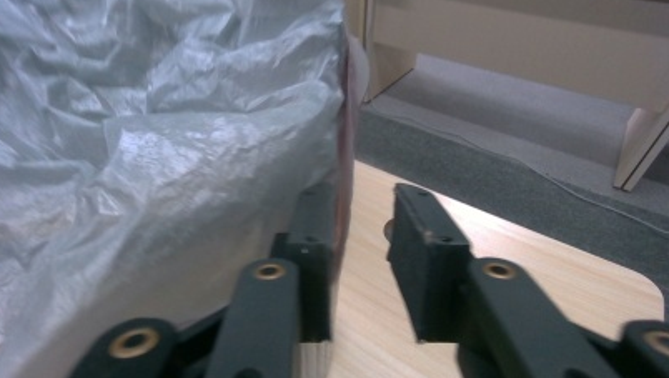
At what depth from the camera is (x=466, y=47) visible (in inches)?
56.70

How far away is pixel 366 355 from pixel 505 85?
6.797ft

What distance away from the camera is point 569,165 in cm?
150.0

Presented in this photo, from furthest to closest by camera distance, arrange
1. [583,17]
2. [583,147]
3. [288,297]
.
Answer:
1. [583,147]
2. [583,17]
3. [288,297]

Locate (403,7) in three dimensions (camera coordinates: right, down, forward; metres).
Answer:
(0.284, -0.748, 1.488)

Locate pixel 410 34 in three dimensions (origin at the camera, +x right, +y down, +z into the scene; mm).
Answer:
(322, -661, 1544)

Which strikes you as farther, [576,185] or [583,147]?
[583,147]

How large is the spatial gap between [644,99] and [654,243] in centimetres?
48.1

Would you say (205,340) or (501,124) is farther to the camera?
(501,124)

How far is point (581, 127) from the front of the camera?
171.9cm

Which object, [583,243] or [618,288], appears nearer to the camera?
[618,288]

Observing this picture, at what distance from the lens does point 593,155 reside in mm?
1551

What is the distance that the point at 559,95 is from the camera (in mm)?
1945

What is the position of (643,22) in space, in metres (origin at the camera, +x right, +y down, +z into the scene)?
(0.932, -0.503, 1.102)

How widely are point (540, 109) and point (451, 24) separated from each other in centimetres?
75.7

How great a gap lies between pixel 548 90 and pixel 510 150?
2.255ft

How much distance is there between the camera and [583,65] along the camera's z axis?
49.30 inches

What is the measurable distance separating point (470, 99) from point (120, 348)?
206.3cm

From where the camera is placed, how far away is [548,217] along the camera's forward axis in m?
1.287

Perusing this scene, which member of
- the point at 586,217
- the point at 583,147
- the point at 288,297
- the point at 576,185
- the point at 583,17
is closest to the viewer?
the point at 288,297

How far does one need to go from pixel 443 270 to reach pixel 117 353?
0.060 metres

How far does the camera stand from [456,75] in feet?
6.906

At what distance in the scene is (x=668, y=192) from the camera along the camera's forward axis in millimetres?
1378
